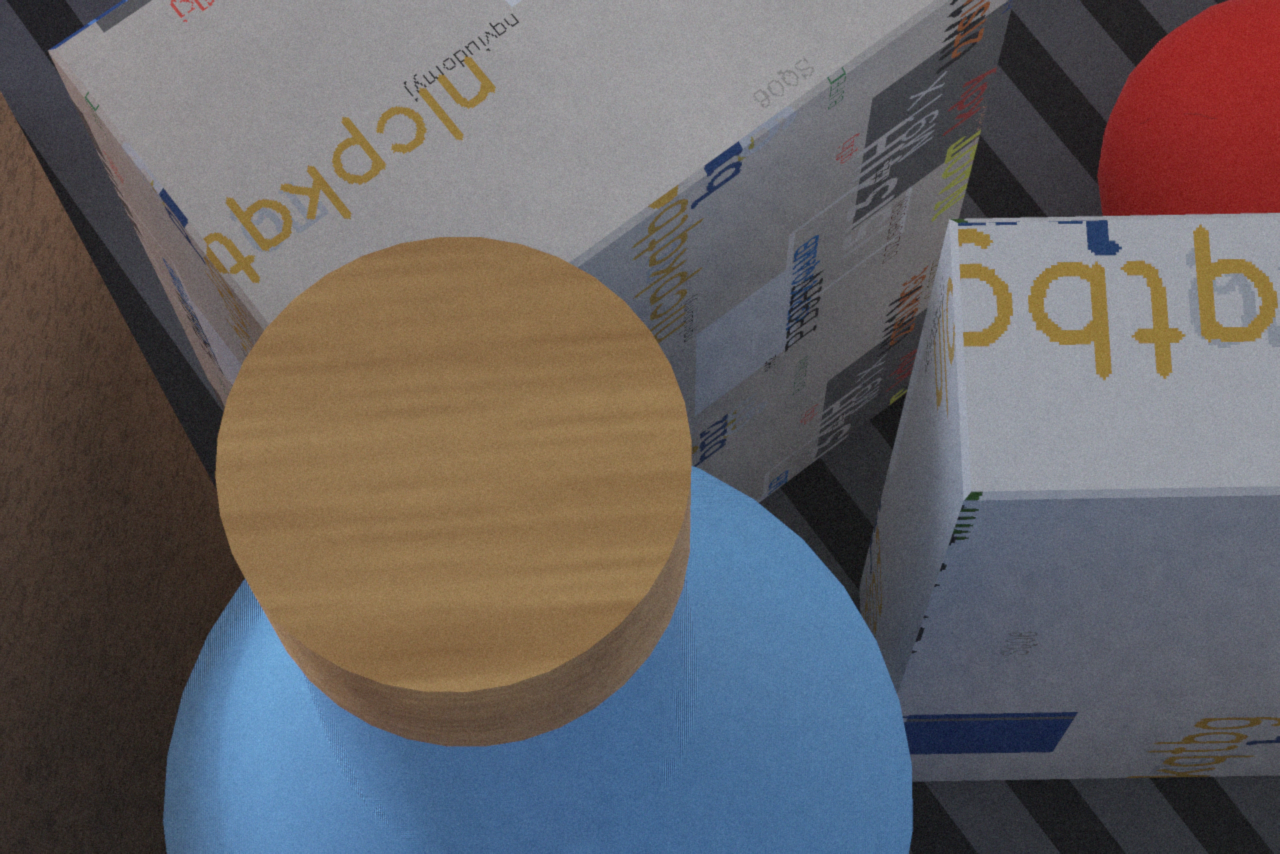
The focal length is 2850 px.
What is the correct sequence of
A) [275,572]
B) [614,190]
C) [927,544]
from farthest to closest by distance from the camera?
[927,544]
[614,190]
[275,572]

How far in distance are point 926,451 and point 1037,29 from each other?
0.590ft

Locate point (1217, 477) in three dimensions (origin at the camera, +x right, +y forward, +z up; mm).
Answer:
(64, 315, -6)

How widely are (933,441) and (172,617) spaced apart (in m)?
0.134

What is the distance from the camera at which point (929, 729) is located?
435 mm

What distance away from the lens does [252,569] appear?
177 millimetres

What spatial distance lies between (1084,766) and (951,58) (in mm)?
152

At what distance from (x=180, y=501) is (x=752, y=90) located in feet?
0.406

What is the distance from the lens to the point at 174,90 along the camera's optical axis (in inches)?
13.16

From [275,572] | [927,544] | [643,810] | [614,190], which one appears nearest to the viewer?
[275,572]

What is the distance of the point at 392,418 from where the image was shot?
7.09 inches

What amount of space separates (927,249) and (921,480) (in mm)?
68

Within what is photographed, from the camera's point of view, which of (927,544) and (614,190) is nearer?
(614,190)

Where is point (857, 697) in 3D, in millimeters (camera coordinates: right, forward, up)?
(21, 279, -26)

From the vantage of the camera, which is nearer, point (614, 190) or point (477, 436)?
point (477, 436)

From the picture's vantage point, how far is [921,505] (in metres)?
0.367

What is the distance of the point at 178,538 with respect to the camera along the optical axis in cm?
41.8

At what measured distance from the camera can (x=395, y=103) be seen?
13.12 inches

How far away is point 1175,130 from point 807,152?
128 mm

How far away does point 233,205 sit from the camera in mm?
330

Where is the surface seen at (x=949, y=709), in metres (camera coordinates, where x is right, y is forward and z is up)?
(0.046, 0.421, -0.042)

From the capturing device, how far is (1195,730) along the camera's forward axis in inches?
17.26

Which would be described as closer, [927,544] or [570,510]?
[570,510]
